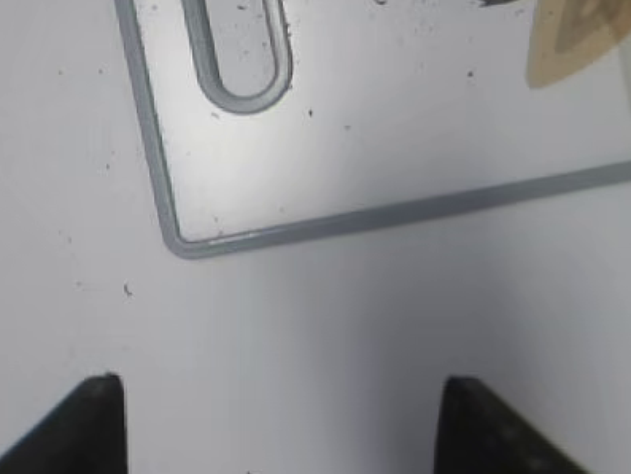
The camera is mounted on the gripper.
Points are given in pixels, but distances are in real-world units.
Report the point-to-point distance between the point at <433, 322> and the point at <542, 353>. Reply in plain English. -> The direct distance between the point at <433, 322> and the point at <542, 353> works out to 4.8 centimeters.
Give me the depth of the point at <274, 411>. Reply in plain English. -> Along the camera's viewing axis, the point at <274, 411> is 34.1 centimeters out.
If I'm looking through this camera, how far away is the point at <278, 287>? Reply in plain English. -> The z-distance from the camera to the point at <278, 287> is 33.6 centimeters.
